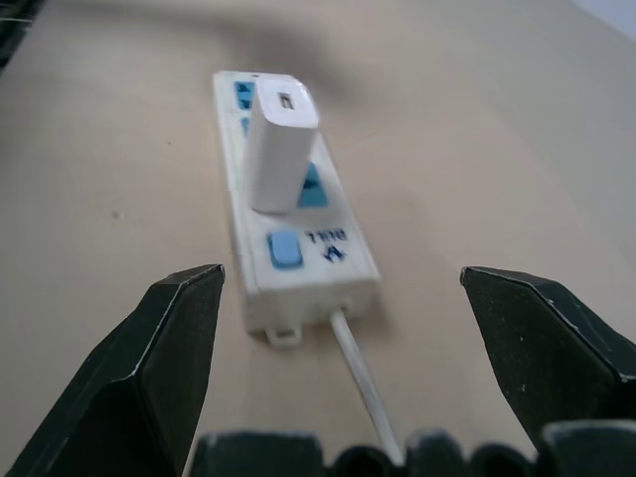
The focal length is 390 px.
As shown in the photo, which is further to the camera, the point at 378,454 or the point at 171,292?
the point at 171,292

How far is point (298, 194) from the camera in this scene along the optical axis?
181mm

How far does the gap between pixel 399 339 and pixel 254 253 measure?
0.266 ft

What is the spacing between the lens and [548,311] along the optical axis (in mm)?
70

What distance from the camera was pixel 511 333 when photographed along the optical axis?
81mm

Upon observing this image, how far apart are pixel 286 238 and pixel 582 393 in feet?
0.410

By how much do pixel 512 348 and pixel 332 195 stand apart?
132 mm

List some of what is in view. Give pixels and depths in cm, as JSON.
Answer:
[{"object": "power strip", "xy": [299, 258], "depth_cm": 16.6}, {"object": "white charger", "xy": [280, 144], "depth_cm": 16.0}]

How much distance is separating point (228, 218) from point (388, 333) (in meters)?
0.098

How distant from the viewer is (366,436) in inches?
6.11

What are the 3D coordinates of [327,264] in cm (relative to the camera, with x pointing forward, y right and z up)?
(17.0, 0.6, -1.2)

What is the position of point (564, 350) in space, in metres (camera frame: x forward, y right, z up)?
(0.066, 0.043, -0.019)

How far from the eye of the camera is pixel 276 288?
6.22 inches

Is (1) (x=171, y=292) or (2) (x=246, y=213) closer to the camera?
(1) (x=171, y=292)

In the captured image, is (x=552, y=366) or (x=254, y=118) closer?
(x=552, y=366)

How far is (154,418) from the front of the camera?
2.41 inches

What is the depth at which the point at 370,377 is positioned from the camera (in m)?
0.163

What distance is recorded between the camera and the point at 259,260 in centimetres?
16.5
